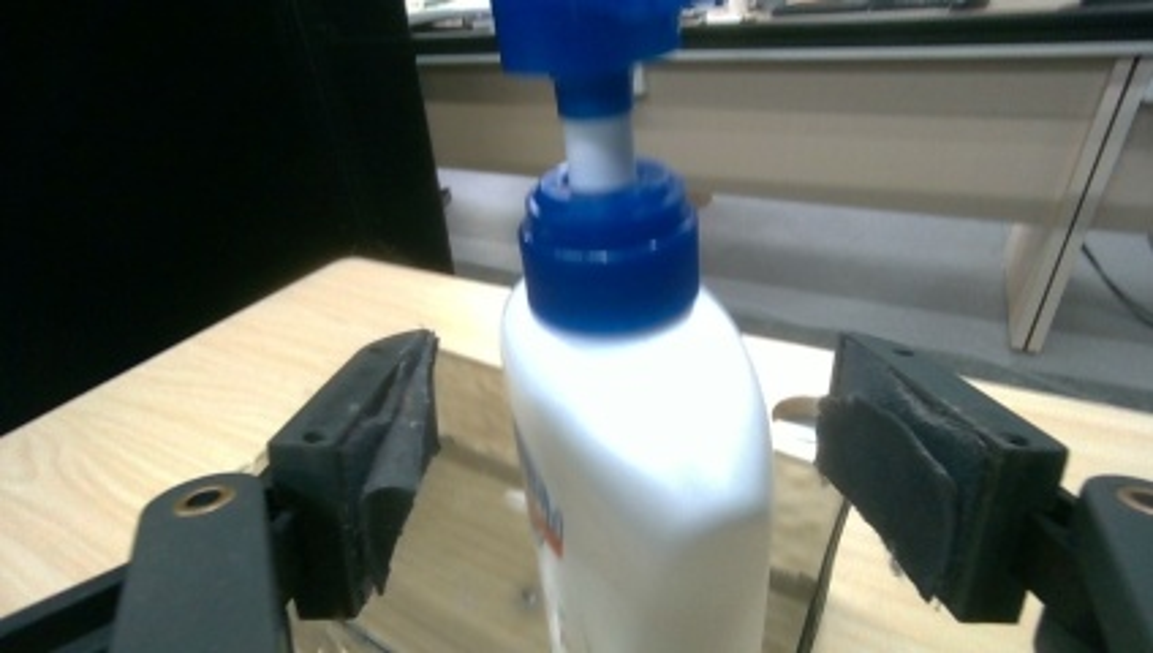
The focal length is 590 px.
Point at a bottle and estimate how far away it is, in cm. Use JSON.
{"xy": [634, 393], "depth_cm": 10.7}
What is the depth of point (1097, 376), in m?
1.356
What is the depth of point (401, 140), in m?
1.416
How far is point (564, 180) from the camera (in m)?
0.115
